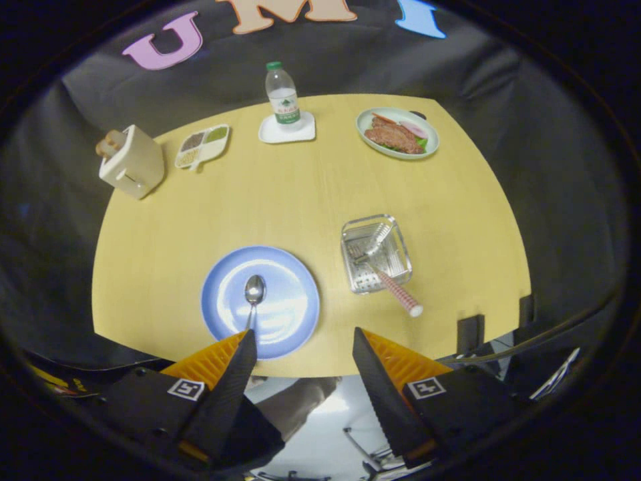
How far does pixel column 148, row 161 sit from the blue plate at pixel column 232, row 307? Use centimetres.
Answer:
47.4 centimetres.
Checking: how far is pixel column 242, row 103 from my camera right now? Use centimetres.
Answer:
58.2 centimetres.
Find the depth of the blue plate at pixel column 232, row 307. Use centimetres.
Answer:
32.4 centimetres.
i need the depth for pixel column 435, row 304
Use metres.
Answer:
0.310 metres.
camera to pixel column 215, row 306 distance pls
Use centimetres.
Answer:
32.2 centimetres.
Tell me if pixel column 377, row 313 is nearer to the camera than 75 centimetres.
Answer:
Yes.
